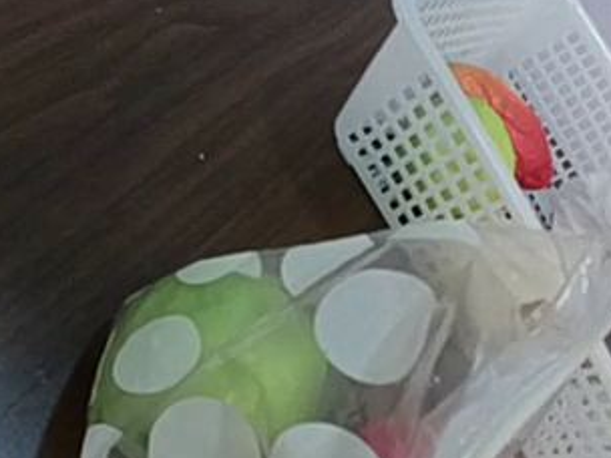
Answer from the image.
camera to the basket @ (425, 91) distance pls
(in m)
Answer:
Looks like 0.31 m.
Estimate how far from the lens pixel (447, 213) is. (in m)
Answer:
Estimated at 0.34 m.
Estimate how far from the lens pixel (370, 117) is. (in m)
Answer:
Roughly 0.36 m from the viewpoint.
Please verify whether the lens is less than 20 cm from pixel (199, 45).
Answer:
no
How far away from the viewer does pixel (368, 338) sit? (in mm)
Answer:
Somewhere near 186 mm.
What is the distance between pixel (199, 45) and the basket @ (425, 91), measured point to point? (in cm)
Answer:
roughly 13 cm
